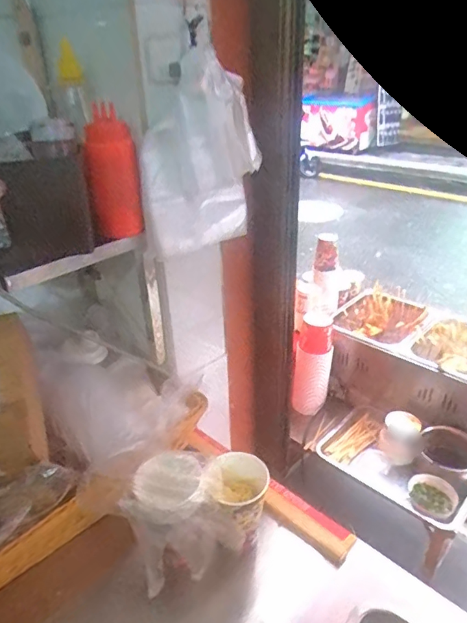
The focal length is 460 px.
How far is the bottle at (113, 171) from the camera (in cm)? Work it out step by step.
Opposite edges: (102, 101), (122, 239)
Real span ~ 20.3 cm
Apparent span = sqrt((122 - 102)**2 + (239 - 101)**2) = 139 px
Distance from the camera = focal length * real span / apparent span = 460 * 20.3 / 139 = 67.2 cm
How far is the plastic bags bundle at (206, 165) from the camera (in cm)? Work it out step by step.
Opposite edges: (193, 47), (209, 246)
Real span ~ 30.9 cm
Apparent span = sqrt((209 - 193)**2 + (246 - 47)**2) = 200 px
Distance from the camera = focal length * real span / apparent span = 460 * 30.9 / 200 = 71.1 cm
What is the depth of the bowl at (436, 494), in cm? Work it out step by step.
Opposite edges: (409, 496), (458, 496)
Real span ~ 12.3 cm
Apparent span = 458 - 409 = 49 px
Distance from the camera = focal length * real span / apparent span = 460 * 12.3 / 49 = 115.5 cm
